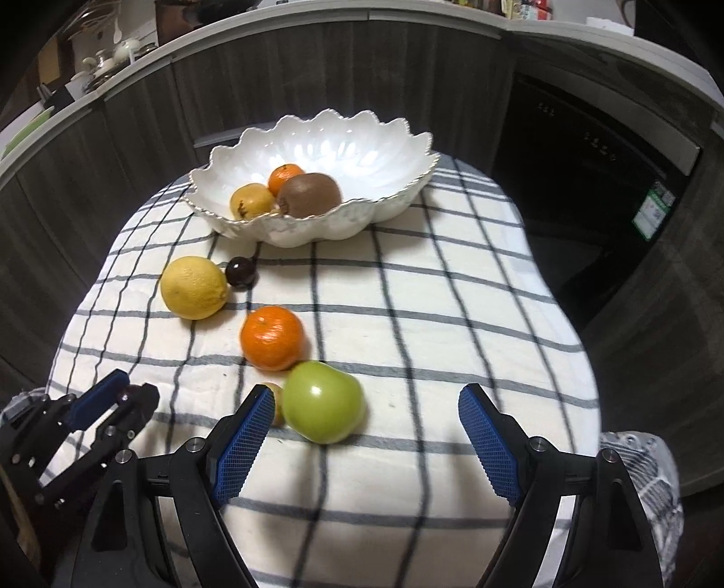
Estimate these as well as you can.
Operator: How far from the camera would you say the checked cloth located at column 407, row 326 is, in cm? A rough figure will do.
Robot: About 22 cm.
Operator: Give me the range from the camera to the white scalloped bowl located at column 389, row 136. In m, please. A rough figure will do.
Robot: 0.32 m from the camera.
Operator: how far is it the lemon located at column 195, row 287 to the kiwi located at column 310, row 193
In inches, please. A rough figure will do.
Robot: About 5 in apart.
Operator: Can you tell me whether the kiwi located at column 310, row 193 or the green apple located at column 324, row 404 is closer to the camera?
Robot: The green apple is closer.
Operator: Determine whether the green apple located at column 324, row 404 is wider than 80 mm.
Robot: No.
